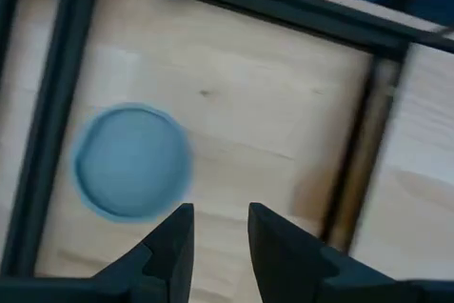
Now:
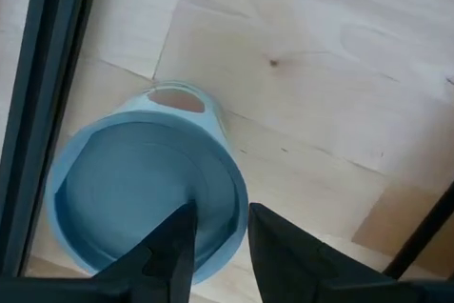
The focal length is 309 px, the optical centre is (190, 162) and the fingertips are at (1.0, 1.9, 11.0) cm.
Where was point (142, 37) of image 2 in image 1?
[115, 86]
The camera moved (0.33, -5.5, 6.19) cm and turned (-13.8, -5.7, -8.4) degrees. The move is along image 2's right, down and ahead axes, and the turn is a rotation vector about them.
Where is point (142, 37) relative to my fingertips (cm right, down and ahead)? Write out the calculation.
Match in image 1: (115, 86)
Lens distortion: small
Corrected for the turn = (115, 86) rotated by (13.8, 5.7, 8.4) degrees = (160, -6)
Disparity in y = -6 − 37 = -43 px
Pixels from centre = -6 − 162 = -168 px
Depth = (focal length × move down − pixels from centre × move ahead) ÷ disparity = (309 × (-5.5) − (-168) × 6.19) ÷ (-43) = (-1699.5 − (-1039.92)) ÷ (-43) = -659.58 ÷ (-43) = 15.3 cm
Right of the camera = (x − centre x) × depth ÷ focal length = (142 − 190) × 15.3 ÷ 309 = -2.4 cm
Down from the camera = (y − centre y) × depth ÷ focal length = (37 − 162) × 15.3 ÷ 309 = -6.2 cm
From the fingertips = (right, down, depth) − fingertips = (-2.4, -6.2, 15.3) − (1.0, 1.9, 11.0) = (-3.4, -8.1, 4.3) cm
Is that point where the fingertips would close? no
